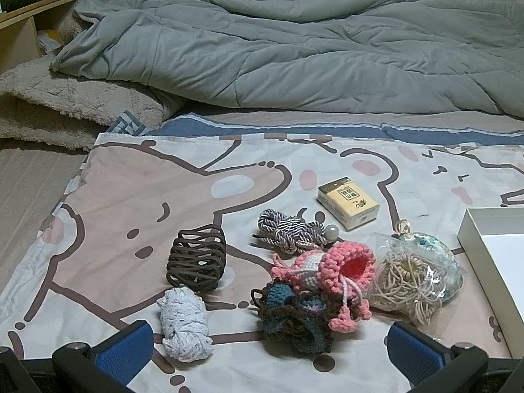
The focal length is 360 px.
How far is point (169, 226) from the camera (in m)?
0.475
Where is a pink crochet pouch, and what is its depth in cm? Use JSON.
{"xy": [336, 270], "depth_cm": 30.4}
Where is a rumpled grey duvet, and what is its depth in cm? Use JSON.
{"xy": [343, 52], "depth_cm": 77.4}
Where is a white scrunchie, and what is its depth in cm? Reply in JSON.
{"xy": [185, 325], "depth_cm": 32.1}
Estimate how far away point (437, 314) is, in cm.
36.1
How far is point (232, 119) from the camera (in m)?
0.730
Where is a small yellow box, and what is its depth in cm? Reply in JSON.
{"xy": [348, 202], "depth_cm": 46.0}
